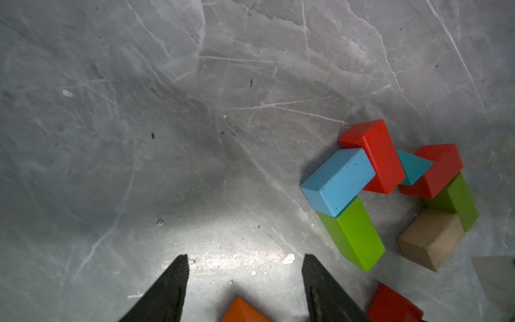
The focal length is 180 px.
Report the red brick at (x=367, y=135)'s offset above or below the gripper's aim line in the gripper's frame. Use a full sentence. The gripper's vertical error to the red brick at (x=367, y=135), expressed in its own frame, is 35 mm up.
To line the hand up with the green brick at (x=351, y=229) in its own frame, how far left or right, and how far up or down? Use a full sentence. Move the gripper 86 mm to the right and 32 mm down.
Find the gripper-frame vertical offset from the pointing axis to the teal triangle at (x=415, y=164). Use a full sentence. In the gripper frame, the teal triangle at (x=415, y=164)'s up/down displacement from the approach line is 5 mm up.
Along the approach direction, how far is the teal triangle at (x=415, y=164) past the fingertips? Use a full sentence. Measured along the approach axis, the fingertips are short of the teal triangle at (x=415, y=164) by 93 mm.
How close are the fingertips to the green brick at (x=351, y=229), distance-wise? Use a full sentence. From the end effector fingertips to the green brick at (x=351, y=229) it is 105 mm.
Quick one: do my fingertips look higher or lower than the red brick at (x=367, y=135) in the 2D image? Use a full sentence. The fingertips are lower in the 2D image.
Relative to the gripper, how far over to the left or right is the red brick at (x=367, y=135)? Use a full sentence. Seen from the wrist camera, the red brick at (x=367, y=135) is offset from the fingertips by 102 mm to the right.
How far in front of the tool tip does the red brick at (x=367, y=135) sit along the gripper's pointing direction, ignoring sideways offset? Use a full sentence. The axial distance from the jaws to the red brick at (x=367, y=135) is 89 mm.
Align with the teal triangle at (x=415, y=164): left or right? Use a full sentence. Aligning the TCP with the teal triangle at (x=415, y=164) requires a shift to the right.
